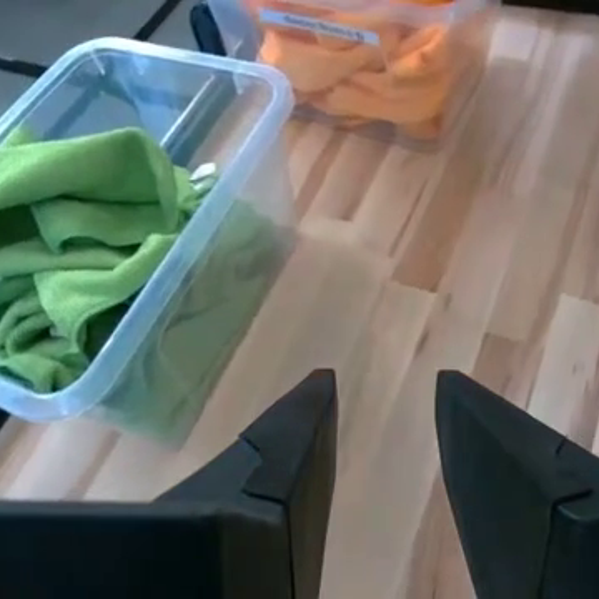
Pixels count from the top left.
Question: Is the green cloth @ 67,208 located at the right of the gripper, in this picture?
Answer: Nope.

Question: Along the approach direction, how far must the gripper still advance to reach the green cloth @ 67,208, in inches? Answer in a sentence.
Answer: Counting only the direction the gripper points, the green cloth @ 67,208 is ahead of the jaw tips by 8.8 in.

